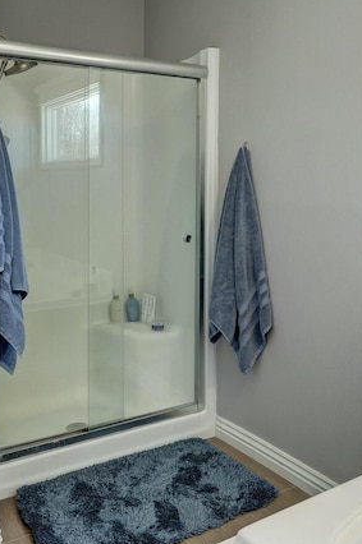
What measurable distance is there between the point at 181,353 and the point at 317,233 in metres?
1.08

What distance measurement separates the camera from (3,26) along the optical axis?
2.83m

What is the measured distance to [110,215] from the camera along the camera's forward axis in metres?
2.72

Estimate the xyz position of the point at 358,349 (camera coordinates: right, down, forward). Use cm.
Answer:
(64, 26, 208)

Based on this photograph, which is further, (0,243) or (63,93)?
(63,93)

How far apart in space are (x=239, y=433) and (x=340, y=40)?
1.81 m

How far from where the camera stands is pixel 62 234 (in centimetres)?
260

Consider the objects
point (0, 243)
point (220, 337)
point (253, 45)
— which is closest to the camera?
point (0, 243)

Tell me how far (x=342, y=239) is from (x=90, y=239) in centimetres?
118

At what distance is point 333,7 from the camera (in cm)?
197

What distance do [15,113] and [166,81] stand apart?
2.43 ft

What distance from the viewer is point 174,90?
8.85ft

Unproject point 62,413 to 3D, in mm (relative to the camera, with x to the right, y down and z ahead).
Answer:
(-524, 605, 2702)

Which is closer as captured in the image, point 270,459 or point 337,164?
point 337,164

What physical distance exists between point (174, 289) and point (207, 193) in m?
0.52

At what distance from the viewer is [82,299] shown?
2735mm

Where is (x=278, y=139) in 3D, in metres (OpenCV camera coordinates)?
(0.41, -0.57, 2.34)

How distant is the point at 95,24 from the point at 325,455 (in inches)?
96.7

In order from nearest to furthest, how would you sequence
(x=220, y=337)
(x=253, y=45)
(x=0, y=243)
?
(x=0, y=243), (x=253, y=45), (x=220, y=337)

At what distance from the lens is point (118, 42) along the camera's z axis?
317cm

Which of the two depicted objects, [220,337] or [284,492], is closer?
[284,492]

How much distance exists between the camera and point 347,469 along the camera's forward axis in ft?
7.21

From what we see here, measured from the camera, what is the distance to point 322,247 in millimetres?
2170
